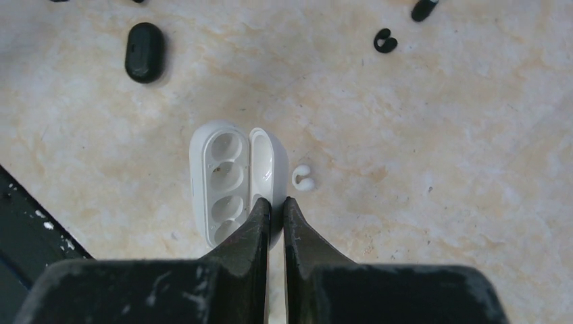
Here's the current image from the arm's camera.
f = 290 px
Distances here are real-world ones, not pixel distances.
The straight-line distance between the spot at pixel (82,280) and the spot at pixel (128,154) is thirty-three centimetres.
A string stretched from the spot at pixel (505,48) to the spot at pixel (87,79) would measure forty-eight centimetres.
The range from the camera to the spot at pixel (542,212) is thirty-one centimetres.
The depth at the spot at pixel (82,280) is three centimetres.
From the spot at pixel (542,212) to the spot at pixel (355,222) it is twenty centimetres.
